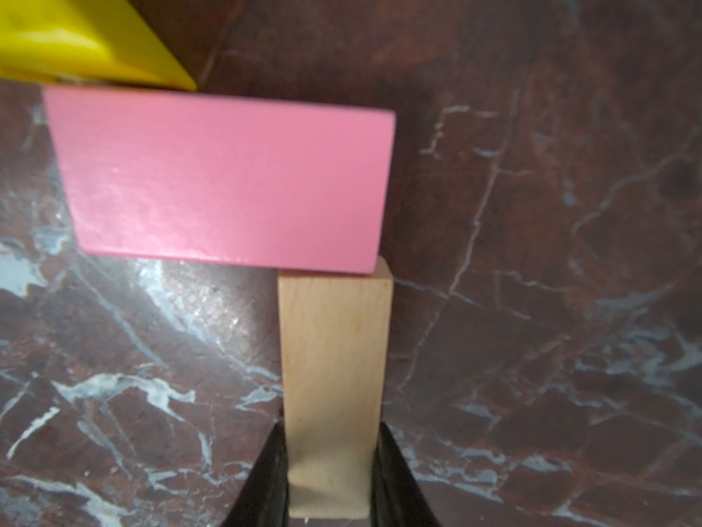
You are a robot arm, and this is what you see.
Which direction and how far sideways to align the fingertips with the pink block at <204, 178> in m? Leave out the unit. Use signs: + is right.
-0.024
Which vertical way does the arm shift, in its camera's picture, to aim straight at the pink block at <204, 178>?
up
